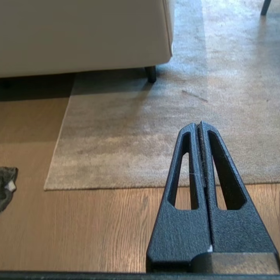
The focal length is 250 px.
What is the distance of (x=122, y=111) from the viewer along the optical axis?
3.207 ft

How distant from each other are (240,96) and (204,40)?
0.360m

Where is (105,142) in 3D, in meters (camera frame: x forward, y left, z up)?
(0.917, 0.119, -0.009)

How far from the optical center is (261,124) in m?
0.818

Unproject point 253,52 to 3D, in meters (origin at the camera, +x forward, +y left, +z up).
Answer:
(1.003, -0.482, 0.372)

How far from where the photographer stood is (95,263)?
0.720m

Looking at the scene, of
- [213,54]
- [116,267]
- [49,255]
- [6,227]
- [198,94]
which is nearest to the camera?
[116,267]

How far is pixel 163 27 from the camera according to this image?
751mm

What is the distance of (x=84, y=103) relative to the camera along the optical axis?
3.405ft

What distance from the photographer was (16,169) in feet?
3.117

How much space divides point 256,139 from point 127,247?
0.531 meters

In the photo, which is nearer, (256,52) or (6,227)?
(6,227)

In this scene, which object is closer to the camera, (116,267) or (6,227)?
(116,267)

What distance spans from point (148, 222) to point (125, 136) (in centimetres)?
31.8

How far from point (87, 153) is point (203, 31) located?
76.0cm

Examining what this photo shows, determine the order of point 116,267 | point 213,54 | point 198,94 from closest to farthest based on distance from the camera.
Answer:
point 116,267 < point 198,94 < point 213,54

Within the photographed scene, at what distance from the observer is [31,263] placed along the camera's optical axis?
76.3cm

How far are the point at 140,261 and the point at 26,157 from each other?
1.834 feet

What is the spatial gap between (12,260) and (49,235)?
118 mm

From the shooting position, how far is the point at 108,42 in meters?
0.815

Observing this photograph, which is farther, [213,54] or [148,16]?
[213,54]

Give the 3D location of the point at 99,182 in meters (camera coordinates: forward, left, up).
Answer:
(0.842, 0.127, -0.138)

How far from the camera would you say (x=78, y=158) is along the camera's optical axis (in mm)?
909
